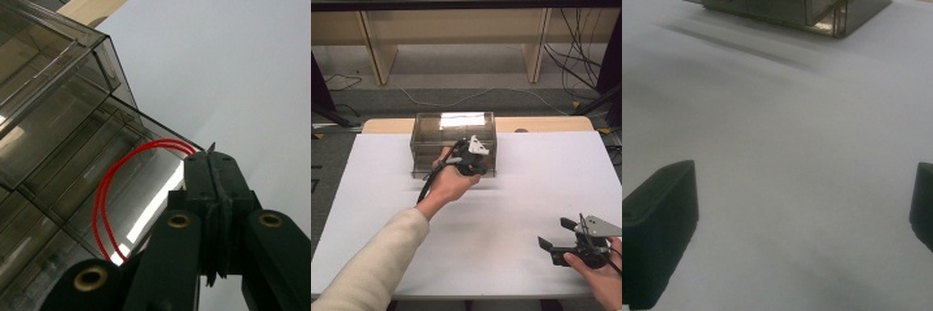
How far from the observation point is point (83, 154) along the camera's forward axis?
0.175 meters

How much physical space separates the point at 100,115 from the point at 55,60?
46 millimetres

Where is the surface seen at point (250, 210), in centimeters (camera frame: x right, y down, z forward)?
(2.7, 1.6, 7.8)

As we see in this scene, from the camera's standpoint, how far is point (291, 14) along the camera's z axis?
27.8 cm

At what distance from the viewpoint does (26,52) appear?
0.190 metres

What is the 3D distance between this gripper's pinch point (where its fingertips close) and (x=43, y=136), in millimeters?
84

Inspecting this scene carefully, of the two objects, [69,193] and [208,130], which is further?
[208,130]

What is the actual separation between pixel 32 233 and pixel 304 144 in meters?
0.197

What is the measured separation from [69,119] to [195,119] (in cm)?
11.6

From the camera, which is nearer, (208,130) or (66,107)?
(66,107)

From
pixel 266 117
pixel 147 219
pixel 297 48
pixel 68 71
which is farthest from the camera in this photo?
pixel 297 48

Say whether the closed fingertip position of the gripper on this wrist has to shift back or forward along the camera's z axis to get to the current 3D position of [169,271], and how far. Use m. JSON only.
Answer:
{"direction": "back", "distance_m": 0.056}

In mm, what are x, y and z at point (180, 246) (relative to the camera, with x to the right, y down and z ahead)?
(6, 20, 63)

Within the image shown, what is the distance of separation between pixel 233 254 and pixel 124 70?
0.237 m

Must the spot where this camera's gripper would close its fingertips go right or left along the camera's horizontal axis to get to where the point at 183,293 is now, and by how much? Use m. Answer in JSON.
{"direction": "left", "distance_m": 0.016}

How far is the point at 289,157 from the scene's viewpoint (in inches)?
7.98

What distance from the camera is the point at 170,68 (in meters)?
0.272

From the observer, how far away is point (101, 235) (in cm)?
20.3

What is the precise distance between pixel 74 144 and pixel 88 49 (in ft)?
0.182

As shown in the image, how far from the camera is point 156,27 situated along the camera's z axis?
307 mm

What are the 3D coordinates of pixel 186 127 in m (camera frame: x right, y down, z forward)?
(0.026, -0.023, 0.234)

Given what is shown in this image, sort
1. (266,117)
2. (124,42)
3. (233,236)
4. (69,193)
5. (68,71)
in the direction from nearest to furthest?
(233,236), (68,71), (69,193), (266,117), (124,42)

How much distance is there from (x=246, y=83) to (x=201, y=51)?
0.202 ft

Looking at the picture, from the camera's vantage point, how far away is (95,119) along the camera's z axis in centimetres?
17.0

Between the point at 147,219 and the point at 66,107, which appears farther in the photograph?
the point at 147,219

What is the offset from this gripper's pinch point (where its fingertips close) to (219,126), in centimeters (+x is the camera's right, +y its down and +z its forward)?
(3.2, -3.2, 11.6)

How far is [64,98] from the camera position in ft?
0.473
